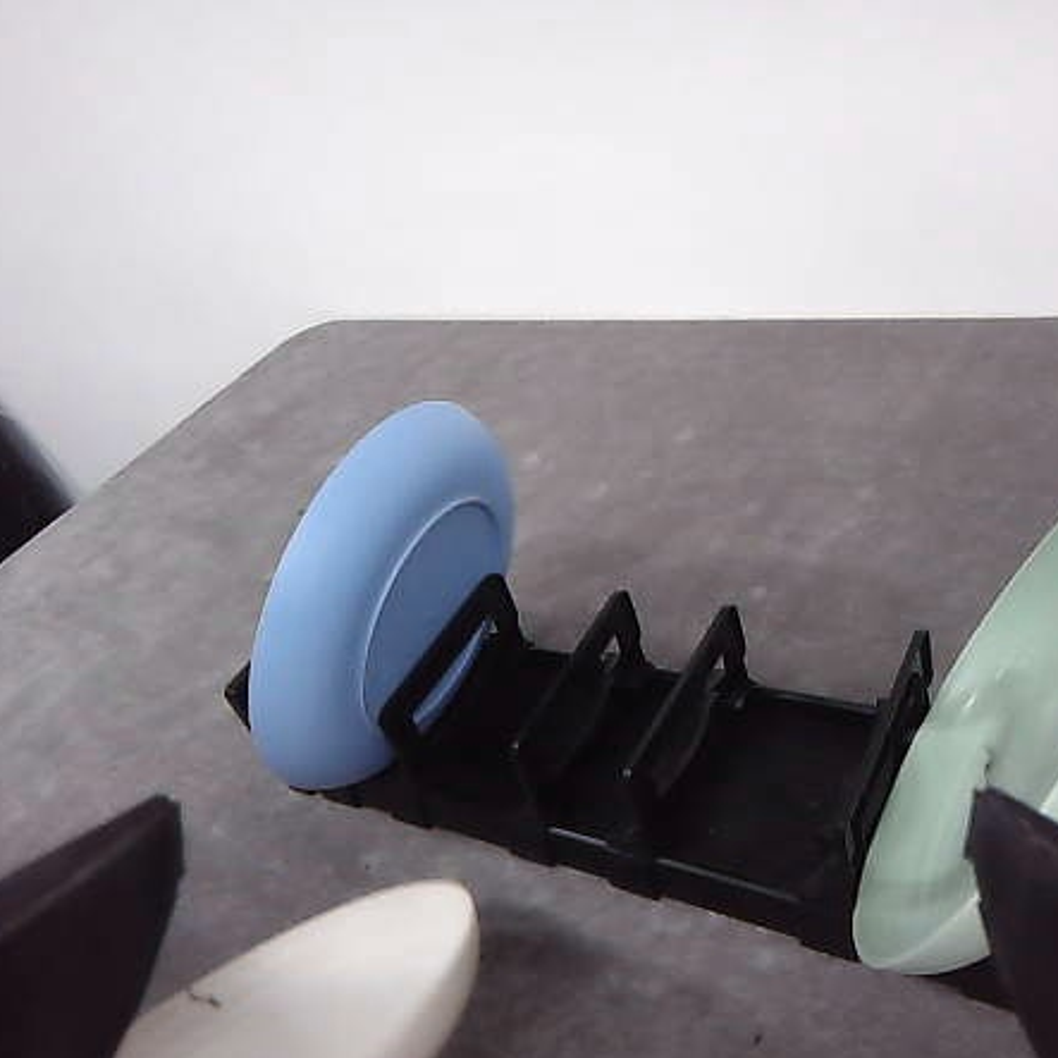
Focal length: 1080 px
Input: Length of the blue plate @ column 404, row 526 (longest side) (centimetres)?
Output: roughly 18.6 cm
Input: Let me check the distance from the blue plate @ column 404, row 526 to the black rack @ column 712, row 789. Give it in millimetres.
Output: roughly 188 mm
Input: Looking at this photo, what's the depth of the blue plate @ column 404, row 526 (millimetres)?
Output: roughly 468 mm
